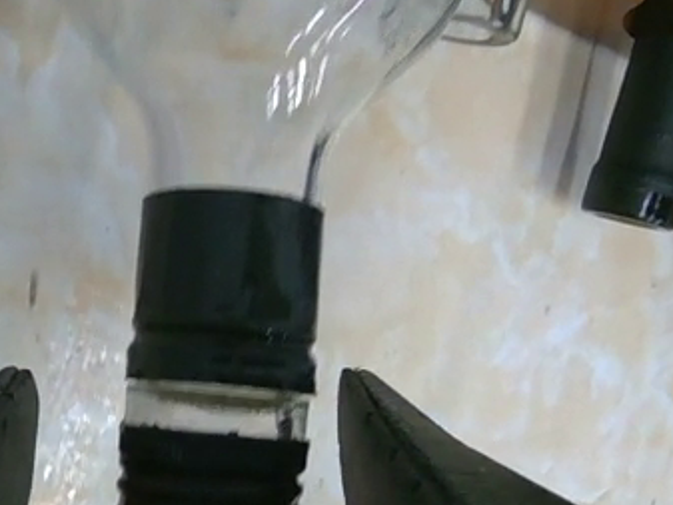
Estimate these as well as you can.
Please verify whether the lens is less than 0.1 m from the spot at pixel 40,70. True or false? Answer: false
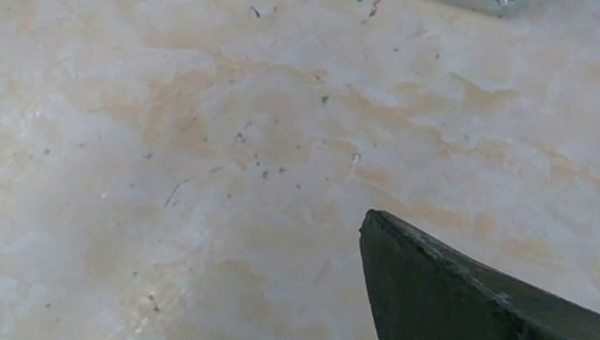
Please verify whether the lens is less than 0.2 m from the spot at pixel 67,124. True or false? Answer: false
